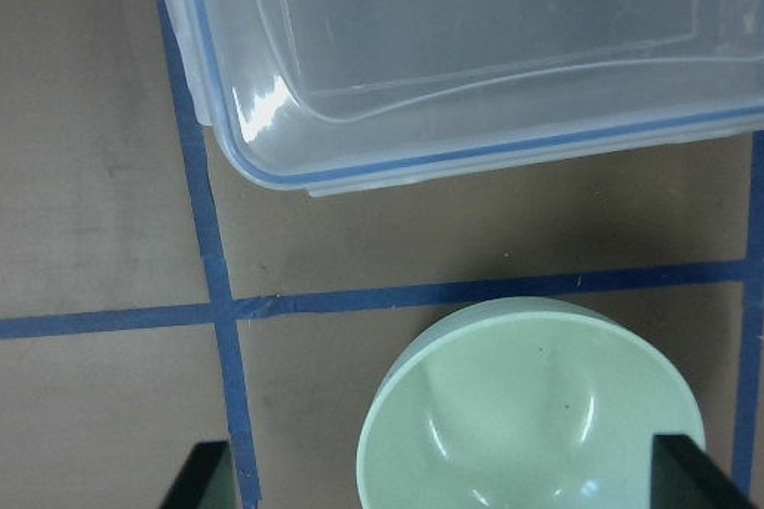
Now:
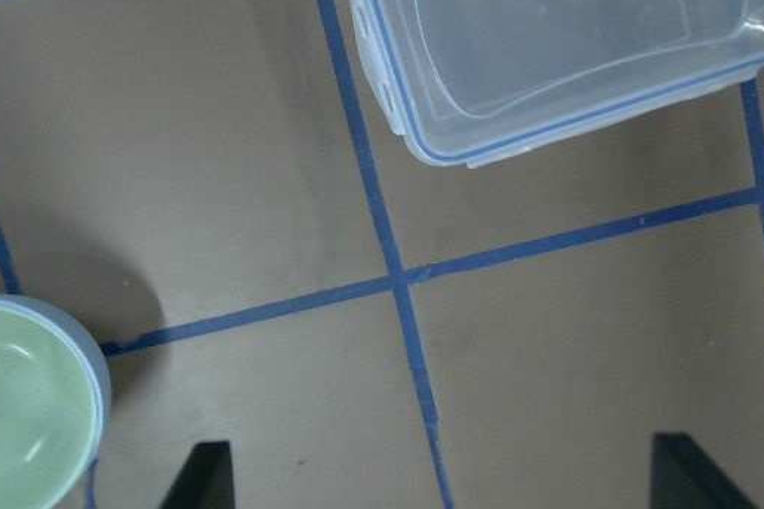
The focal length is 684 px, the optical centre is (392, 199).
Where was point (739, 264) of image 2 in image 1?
[700, 358]
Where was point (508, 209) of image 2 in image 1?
[393, 238]
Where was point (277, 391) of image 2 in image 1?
[39, 433]
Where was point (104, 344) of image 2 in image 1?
out of view
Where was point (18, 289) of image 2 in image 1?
out of view
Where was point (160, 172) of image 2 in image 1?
out of view
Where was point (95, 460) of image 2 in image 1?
out of view
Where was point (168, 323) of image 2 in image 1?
out of view
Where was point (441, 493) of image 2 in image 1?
out of view
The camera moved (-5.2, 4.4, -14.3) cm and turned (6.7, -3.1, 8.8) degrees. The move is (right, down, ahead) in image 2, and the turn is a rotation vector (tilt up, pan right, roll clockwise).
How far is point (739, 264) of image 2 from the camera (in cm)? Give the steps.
Match in image 1: (700, 358)
Lens distortion: small
With the camera's turn undone = (700, 358) rotated by (-6.7, 3.1, -8.8) degrees = (785, 395)
Disparity in y = 395 - 264 = 131 px
Pixels from centre = 395 - 199 = 196 px
Depth = (focal length · move down - pixels from centre · move ahead) / disparity = (684 · 4.4 - 196 · (-14.3)) / 131 = (3009.6 - (-2802.8)) / 131 = 5812.4 / 131 = 44.4 cm
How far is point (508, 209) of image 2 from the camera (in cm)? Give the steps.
Match in image 1: (393, 238)
Lens distortion: small
With the camera's turn undone = (393, 238) rotated by (-6.7, 3.1, -8.8) degrees = (442, 316)
Disparity in y = 316 - 209 = 107 px
Pixels from centre = 316 - 199 = 117 px
Depth = (focal length · move down - pixels from centre · move ahead) / disparity = (684 · 4.4 - 117 · (-14.3)) / 107 = (3009.6 - (-1673.1)) / 107 = 4682.7 / 107 = 43.8 cm
